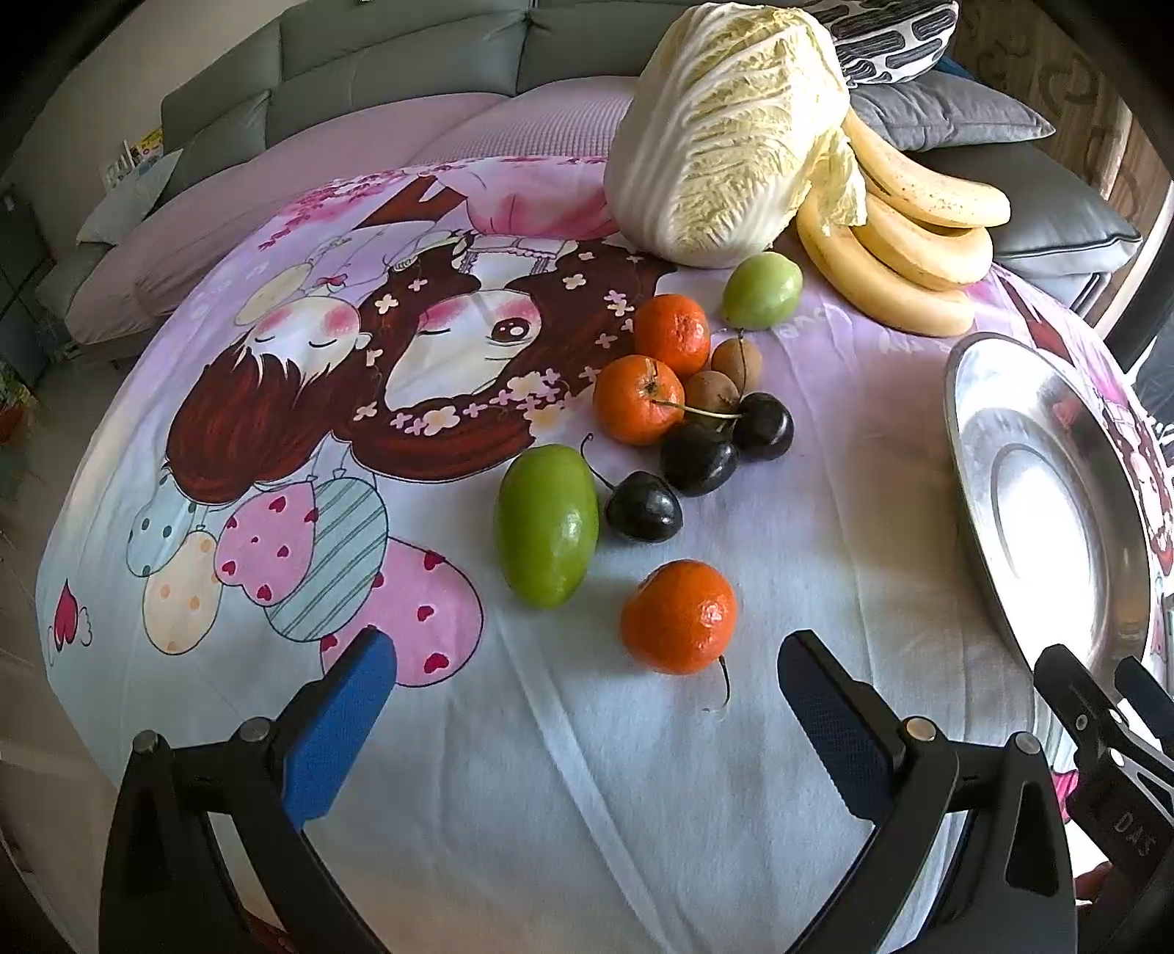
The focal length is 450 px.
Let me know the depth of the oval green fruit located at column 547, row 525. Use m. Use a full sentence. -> From the viewpoint of this photo, the oval green fruit located at column 547, row 525 is 0.140 metres away.
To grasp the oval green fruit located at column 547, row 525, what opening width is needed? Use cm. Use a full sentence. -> The real-world width of the oval green fruit located at column 547, row 525 is close to 3.5 centimetres.
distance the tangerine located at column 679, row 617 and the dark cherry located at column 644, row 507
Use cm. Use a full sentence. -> The tangerine located at column 679, row 617 and the dark cherry located at column 644, row 507 sit about 4.3 centimetres from each other.
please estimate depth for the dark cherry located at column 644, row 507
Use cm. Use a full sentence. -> In camera coordinates, the dark cherry located at column 644, row 507 has a depth of 15.4 centimetres.
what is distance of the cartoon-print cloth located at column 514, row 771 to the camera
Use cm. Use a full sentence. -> The estimated depth of the cartoon-print cloth located at column 514, row 771 from the camera is 12.8 centimetres.
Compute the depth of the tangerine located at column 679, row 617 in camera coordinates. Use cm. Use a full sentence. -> The tangerine located at column 679, row 617 sits 12.6 centimetres from the camera.
